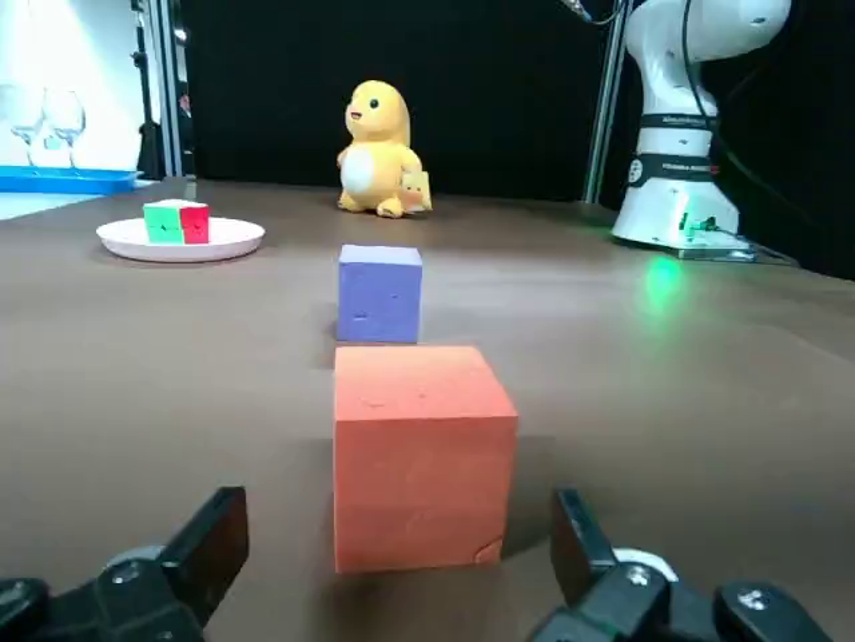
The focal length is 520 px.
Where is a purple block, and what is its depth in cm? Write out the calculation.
Pixel: (378, 277)
Edge pixels: (340, 293), (420, 295)
Span in pixels = √((420 - 340)² + (295 - 293)²) = 80 px
True span ≈ 5.8 cm
Depth = focal length · true span / span in pixels = 520 · 5.8 / 80 = 37.7 cm
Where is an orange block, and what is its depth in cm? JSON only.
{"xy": [425, 417], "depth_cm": 16.7}
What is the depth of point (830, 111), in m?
0.756
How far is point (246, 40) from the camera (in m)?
1.289
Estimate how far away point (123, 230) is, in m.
0.621
